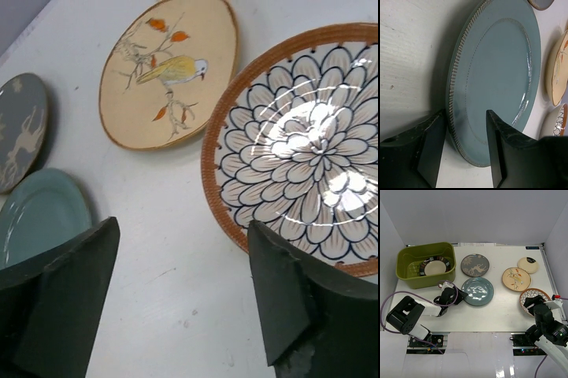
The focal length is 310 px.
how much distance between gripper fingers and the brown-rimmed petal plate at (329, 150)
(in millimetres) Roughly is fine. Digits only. 170
